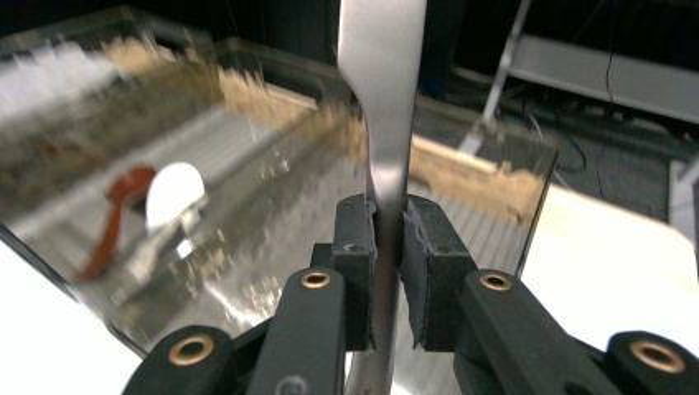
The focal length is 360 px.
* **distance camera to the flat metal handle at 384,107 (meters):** 0.09
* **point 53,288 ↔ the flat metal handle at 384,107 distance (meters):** 0.28
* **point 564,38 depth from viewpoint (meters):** 1.38
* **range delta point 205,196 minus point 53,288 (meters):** -0.03
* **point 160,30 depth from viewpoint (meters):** 0.43
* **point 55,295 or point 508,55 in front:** point 55,295
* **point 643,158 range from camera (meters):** 1.37
